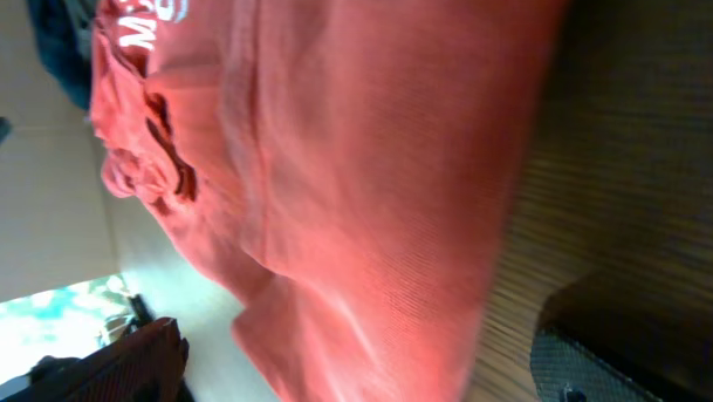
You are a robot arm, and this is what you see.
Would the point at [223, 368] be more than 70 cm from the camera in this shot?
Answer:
Nope.
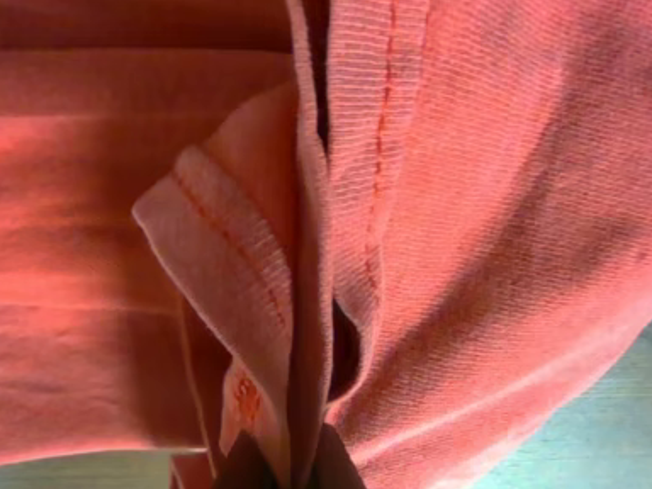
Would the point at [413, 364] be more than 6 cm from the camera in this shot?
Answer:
Yep.
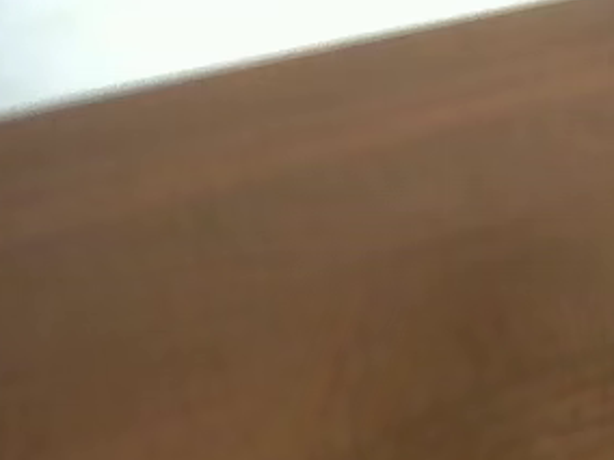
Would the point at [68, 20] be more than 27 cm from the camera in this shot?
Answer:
Yep.
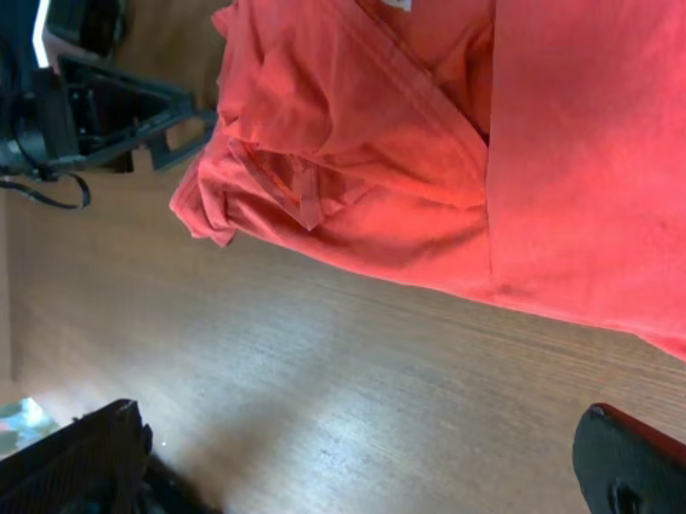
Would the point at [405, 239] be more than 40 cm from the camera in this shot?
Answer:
Nope.
